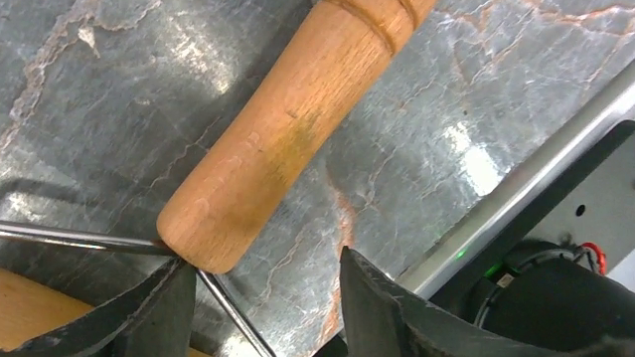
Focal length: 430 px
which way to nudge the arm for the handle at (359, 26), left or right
Right

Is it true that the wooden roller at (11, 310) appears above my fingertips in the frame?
No

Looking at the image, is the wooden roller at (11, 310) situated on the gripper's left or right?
Left

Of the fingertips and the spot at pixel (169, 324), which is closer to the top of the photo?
The fingertips

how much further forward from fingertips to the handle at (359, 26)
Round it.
4 centimeters

